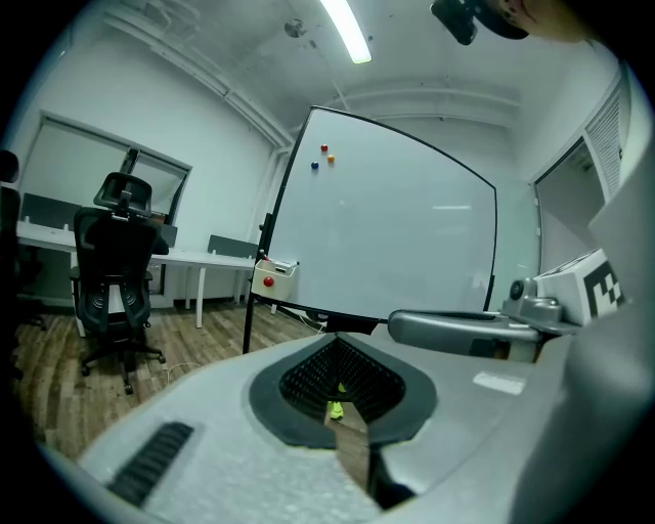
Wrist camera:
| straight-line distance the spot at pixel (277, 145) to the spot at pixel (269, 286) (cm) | 282.6 |
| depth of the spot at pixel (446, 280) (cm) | 61.4 |
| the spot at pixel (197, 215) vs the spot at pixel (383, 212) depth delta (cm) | 100.2 |
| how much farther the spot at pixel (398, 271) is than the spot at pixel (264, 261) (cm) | 9.2 |
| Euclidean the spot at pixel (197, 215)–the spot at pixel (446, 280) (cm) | 254.2 |
